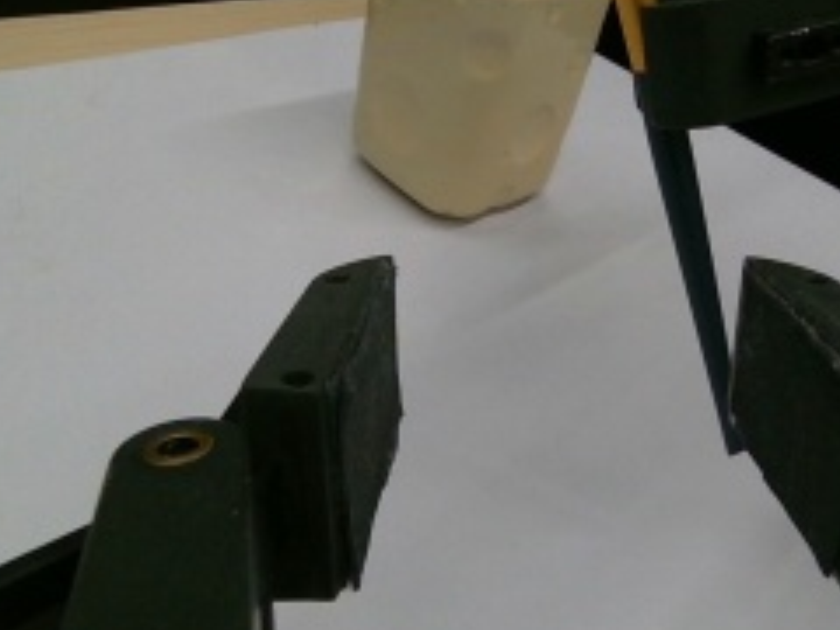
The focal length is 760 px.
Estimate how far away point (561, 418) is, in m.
0.277
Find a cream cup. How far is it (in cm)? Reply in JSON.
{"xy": [474, 68], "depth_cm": 29.5}
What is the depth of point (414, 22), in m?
0.303
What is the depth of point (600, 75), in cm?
53.6
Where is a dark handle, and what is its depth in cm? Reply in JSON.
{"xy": [694, 250], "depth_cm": 16.4}
